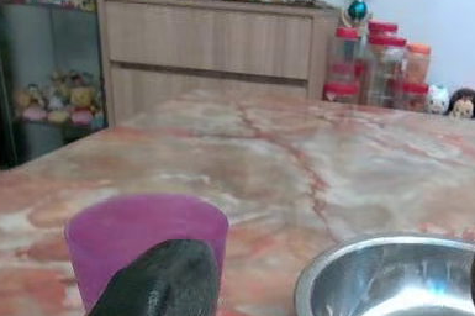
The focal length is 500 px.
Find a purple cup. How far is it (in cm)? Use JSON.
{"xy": [114, 231], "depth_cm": 25.2}
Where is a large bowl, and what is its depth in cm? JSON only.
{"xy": [385, 309], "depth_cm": 31.2}
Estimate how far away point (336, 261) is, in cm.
30.4
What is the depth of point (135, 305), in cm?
6.8
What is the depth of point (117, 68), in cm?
136.0
